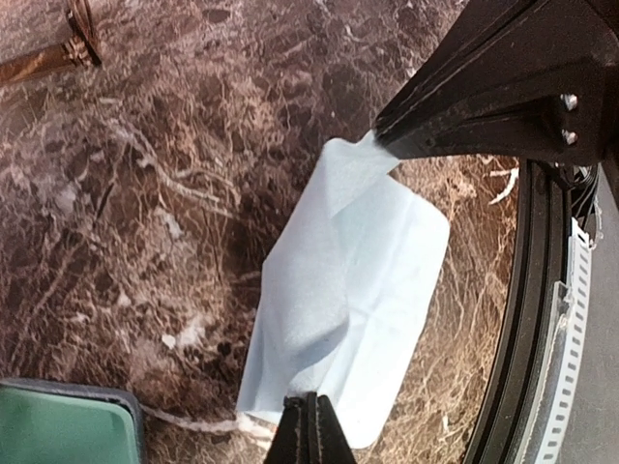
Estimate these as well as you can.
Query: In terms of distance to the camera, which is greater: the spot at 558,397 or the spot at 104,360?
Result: the spot at 558,397
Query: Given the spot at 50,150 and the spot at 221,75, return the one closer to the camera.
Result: the spot at 50,150
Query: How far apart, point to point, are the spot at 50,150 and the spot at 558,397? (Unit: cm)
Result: 36.2 cm
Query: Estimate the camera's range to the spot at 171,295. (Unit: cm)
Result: 12.6 cm
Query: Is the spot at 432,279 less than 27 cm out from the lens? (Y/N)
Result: Y
